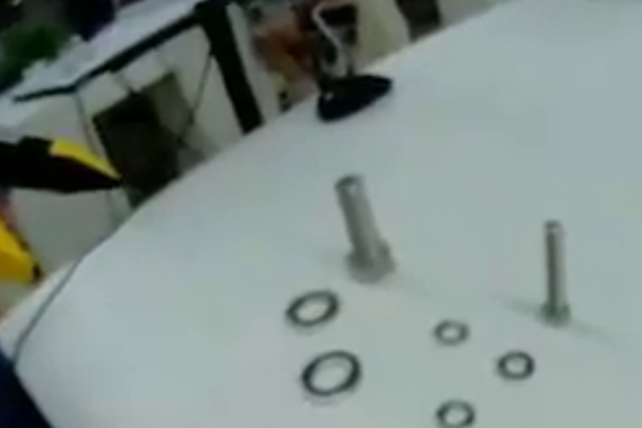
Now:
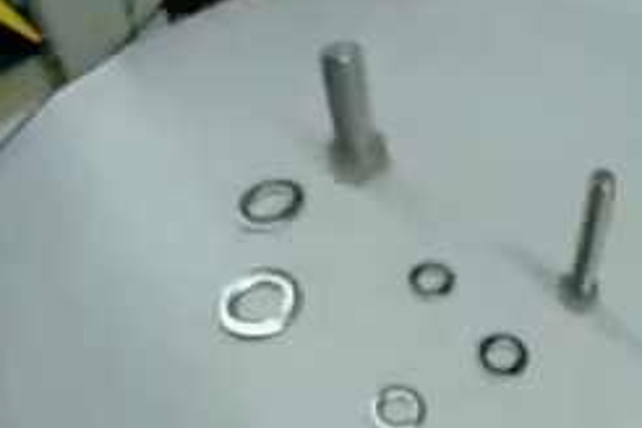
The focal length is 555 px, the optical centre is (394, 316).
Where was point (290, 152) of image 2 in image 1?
[317, 268]
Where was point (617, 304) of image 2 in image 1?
[588, 315]
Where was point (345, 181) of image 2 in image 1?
[366, 281]
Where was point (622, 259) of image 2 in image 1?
[582, 285]
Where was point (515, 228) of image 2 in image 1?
[500, 285]
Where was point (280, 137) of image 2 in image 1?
[304, 259]
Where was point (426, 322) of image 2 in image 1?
[456, 359]
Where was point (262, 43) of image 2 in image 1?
[257, 191]
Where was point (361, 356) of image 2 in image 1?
[417, 391]
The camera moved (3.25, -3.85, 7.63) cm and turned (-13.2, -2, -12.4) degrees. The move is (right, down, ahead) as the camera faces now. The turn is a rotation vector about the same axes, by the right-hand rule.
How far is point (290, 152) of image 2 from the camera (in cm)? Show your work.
In image 1: (317, 268)
Lens distortion: too large to triangulate
Depth: about 29.1 cm
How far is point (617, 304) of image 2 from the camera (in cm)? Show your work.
In image 1: (588, 315)
Lens distortion: too large to triangulate
Depth: about 20.9 cm
